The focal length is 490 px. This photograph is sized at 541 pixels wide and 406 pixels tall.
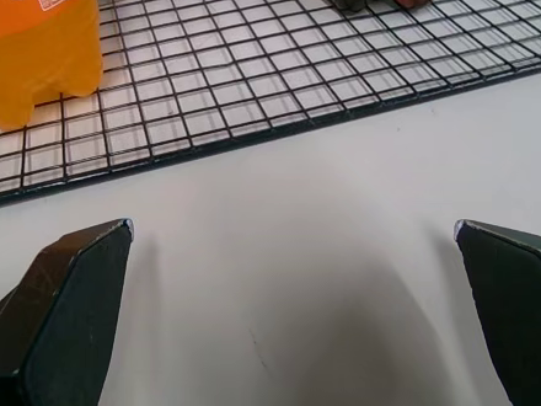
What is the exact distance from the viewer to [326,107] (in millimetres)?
162

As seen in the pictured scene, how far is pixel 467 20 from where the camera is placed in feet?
0.64

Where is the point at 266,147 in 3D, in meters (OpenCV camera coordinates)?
(-0.001, -0.018, 0.154)

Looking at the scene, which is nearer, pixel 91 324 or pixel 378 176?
pixel 91 324

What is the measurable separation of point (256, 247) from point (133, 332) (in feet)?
0.12

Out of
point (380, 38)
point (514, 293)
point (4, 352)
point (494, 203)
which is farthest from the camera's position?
point (380, 38)

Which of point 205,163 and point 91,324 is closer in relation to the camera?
point 91,324

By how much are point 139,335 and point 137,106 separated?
8.6 cm

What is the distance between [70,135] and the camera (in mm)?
158

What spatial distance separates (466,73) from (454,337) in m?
0.10

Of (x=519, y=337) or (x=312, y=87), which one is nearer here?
(x=519, y=337)

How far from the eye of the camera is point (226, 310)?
116 millimetres

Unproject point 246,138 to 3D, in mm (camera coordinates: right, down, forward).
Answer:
(-8, -20, 152)

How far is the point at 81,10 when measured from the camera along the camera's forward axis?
0.495 feet

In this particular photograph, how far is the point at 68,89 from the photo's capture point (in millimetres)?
163

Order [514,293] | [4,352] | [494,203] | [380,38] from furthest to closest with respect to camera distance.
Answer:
[380,38]
[494,203]
[514,293]
[4,352]

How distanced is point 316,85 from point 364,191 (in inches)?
1.90

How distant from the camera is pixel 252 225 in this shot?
133mm

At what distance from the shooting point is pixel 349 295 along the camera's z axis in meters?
0.12

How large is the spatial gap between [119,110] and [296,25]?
80mm

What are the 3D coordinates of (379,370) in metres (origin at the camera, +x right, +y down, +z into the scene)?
(0.024, 0.037, 0.106)

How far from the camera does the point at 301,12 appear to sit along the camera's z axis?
202 mm

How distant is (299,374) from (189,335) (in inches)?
1.05
